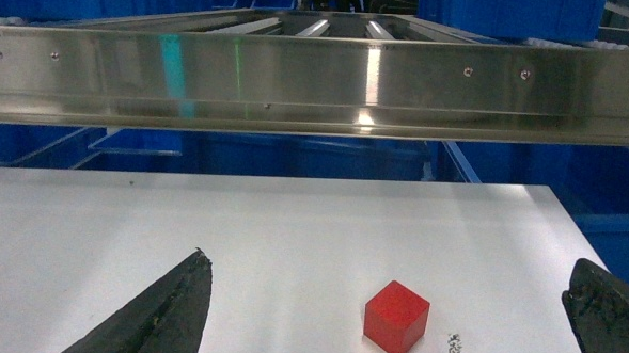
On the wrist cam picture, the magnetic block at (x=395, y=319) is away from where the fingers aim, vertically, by eighteen centimetres down.
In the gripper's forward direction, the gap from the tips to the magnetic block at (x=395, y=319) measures fourteen centimetres.
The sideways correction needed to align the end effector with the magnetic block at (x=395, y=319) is two centimetres right.
